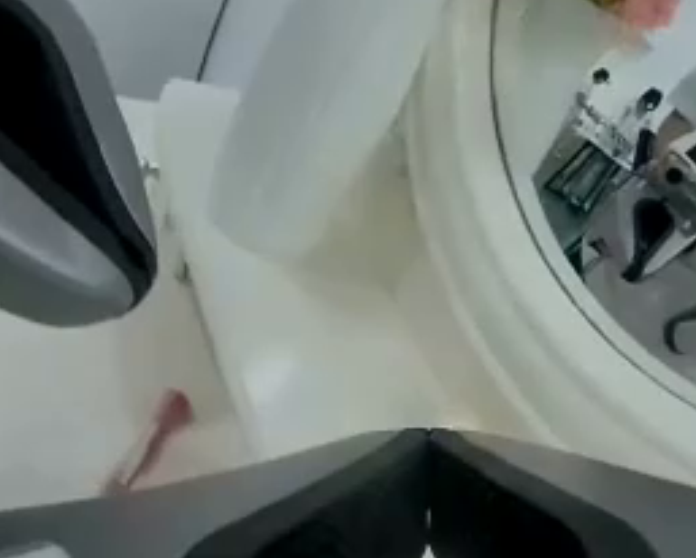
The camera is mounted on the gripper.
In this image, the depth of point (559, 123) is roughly 0.283 m.
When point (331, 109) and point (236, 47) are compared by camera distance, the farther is point (236, 47).
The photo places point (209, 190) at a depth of 0.271 m.
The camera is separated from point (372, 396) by 0.226 m.
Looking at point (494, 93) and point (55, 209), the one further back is point (494, 93).
